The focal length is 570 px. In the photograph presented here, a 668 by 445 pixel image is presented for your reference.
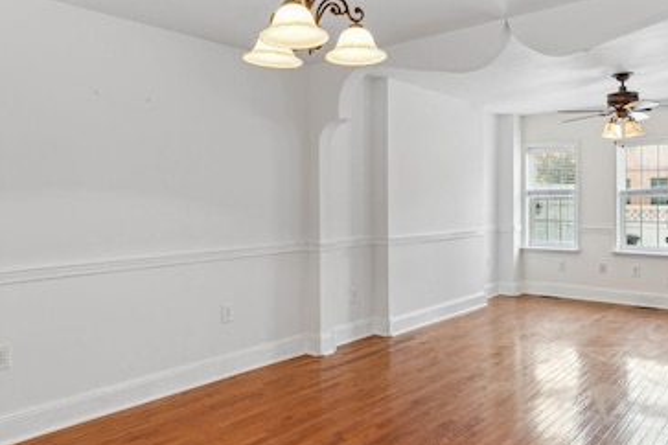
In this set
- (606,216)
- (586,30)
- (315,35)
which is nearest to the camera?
(315,35)

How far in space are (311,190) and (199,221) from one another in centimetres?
112

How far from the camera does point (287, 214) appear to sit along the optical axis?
16.2ft

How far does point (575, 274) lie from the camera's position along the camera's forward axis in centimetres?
764

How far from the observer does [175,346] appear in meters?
4.15

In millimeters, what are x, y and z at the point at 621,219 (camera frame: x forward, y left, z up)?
(7258, -3716, 40)

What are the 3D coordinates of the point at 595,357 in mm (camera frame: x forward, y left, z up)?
(4858, -2240, -1152)

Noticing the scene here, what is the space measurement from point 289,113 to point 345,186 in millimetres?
898

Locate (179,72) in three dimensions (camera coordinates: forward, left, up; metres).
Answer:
(4.11, 1.11, 1.09)

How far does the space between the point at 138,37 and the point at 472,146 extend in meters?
4.22

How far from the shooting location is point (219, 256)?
4.41 metres

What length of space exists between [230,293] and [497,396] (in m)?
2.12

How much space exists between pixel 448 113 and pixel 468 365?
116 inches

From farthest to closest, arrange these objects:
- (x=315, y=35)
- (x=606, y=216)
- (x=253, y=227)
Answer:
(x=606, y=216) > (x=253, y=227) > (x=315, y=35)

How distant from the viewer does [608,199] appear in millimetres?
7321

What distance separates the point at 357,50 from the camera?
2.22m

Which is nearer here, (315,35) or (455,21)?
(315,35)

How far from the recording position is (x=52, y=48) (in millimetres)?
3468

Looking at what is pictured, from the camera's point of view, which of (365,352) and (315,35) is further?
(365,352)

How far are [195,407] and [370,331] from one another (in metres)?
2.24

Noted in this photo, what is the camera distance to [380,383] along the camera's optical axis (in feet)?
13.9

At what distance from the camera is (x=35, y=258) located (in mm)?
3460

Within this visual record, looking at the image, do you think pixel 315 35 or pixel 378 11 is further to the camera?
pixel 378 11
